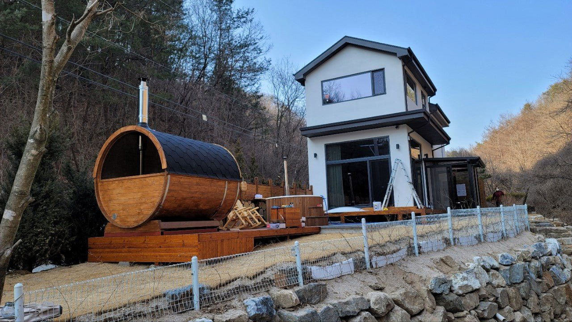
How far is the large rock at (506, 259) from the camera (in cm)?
842.2
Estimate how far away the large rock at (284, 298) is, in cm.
464.1
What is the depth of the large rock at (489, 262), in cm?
794.9
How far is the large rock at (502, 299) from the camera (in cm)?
746.1
